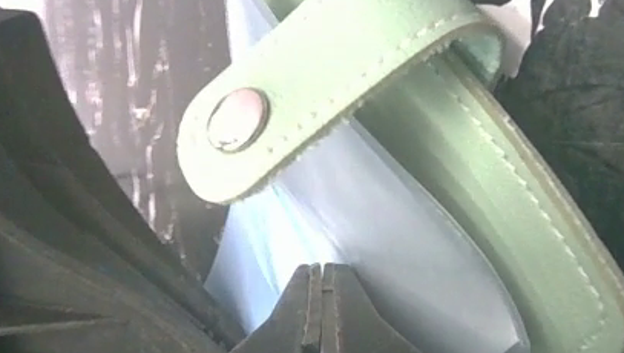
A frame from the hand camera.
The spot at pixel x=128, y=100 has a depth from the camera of 0.352 metres.
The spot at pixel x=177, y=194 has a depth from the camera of 0.284 metres.
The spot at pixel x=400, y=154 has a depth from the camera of 0.114 metres.
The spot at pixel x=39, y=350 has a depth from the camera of 0.193 metres.
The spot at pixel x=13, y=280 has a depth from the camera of 0.182 metres.
